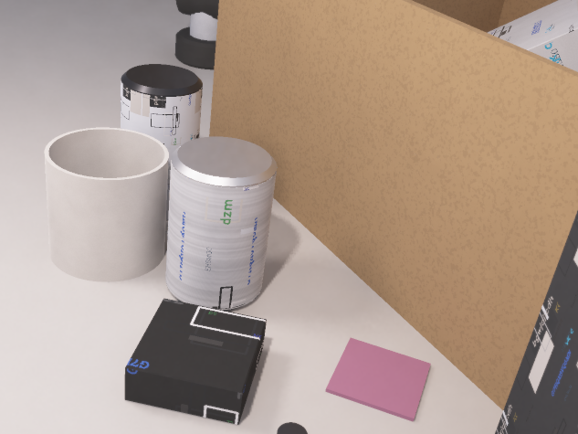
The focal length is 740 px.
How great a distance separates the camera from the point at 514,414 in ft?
1.261

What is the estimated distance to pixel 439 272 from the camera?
519mm

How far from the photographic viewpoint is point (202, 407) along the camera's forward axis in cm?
44.4

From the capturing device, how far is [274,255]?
617mm

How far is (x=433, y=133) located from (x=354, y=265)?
149 mm

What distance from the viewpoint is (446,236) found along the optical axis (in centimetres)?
50.7

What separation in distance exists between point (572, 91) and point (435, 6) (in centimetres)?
50.4

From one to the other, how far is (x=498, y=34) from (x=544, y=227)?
0.346m

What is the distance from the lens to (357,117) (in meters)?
0.571

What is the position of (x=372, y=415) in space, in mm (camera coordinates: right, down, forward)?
(53, 126, 468)

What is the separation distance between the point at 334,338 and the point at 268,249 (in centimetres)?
12.1

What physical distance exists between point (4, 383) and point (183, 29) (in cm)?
67.6

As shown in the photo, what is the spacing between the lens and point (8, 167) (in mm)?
693

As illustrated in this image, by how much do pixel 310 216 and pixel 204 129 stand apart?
0.228 metres

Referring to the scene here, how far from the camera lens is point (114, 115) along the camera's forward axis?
828mm

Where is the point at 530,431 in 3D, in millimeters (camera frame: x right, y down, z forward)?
(119, 105, 361)

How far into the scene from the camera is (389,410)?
1.542 feet

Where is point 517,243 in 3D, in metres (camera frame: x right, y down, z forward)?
(0.140, 0.016, 0.453)
